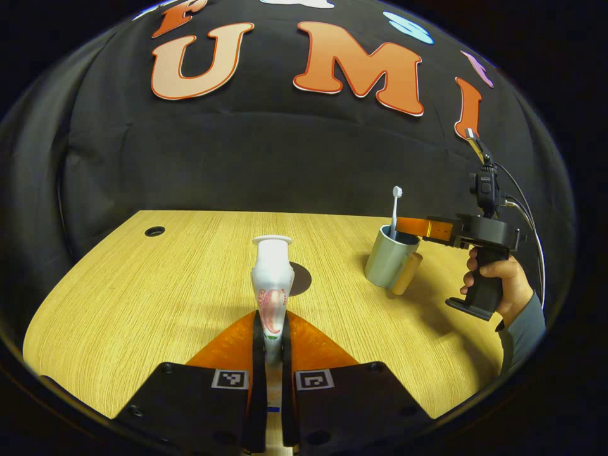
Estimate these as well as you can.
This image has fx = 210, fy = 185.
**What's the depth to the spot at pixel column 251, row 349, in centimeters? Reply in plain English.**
The camera sees the spot at pixel column 251, row 349 at a depth of 8.3 centimeters.

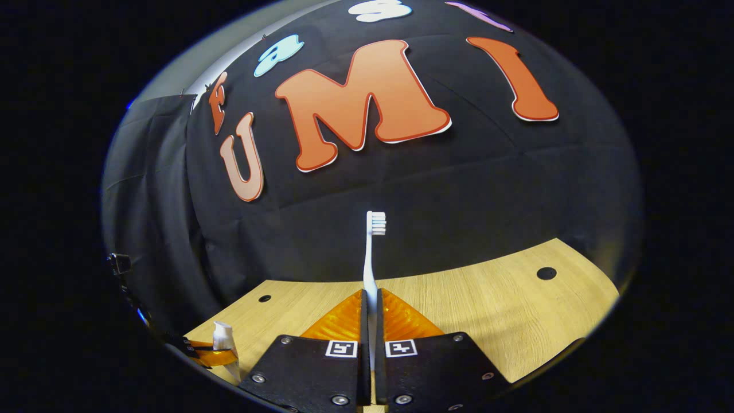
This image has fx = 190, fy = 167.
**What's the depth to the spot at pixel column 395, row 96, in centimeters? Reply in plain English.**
The camera sees the spot at pixel column 395, row 96 at a depth of 28.8 centimeters.

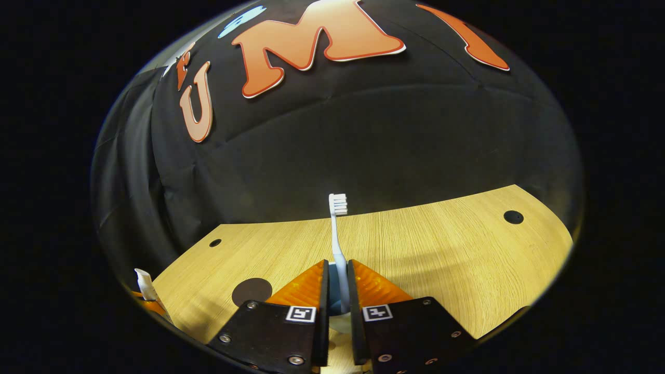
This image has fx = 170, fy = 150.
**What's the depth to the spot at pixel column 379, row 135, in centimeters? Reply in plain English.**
The camera sees the spot at pixel column 379, row 135 at a depth of 28.8 centimeters.

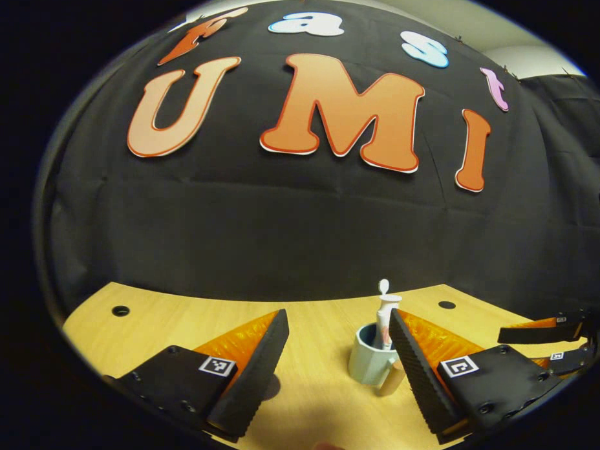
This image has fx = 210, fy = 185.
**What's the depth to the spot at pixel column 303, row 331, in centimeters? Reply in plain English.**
The camera sees the spot at pixel column 303, row 331 at a depth of 40.3 centimeters.

